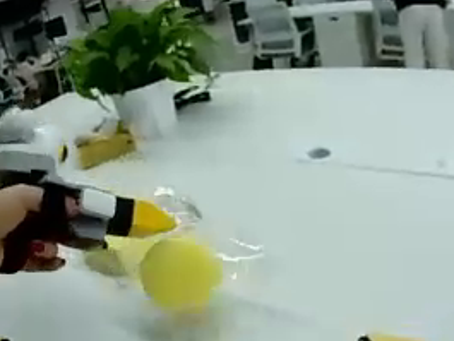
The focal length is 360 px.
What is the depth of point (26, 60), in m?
5.275
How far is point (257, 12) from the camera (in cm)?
329.1
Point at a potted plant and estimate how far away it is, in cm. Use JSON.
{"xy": [125, 60], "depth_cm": 72.1}
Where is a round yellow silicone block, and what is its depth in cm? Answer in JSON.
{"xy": [179, 268], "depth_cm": 32.7}
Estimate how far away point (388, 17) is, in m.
2.469
